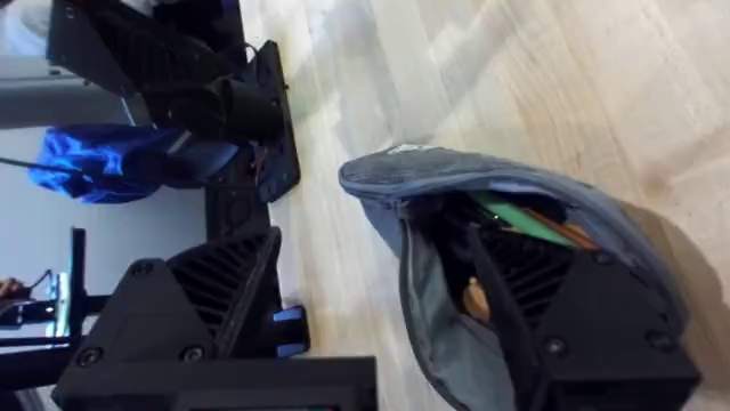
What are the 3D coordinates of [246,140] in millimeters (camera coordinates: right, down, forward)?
(-146, -70, 494)

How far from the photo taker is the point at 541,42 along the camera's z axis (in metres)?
0.279

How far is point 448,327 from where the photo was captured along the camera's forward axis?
0.234m

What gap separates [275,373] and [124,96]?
0.751 ft

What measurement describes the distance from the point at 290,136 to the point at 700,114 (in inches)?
14.57

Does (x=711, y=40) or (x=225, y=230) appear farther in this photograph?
(x=225, y=230)

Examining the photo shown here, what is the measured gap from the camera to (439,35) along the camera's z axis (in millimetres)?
342

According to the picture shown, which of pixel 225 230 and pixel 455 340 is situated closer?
pixel 455 340

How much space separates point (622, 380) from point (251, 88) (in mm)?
452

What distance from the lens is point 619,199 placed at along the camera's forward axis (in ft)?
0.772

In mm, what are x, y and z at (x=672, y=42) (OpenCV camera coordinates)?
(164, -85, 225)

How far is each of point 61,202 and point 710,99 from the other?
8.115 ft

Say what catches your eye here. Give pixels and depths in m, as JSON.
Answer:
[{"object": "green pen", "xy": [516, 215], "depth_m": 0.231}, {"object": "bag", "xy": [480, 183], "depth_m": 0.209}]

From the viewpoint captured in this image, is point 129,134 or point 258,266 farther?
point 129,134

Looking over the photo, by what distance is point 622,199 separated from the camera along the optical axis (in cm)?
23.5

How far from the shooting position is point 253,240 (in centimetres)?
16.7

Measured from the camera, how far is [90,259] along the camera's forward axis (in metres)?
2.068

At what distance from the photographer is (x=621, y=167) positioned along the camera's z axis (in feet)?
0.776
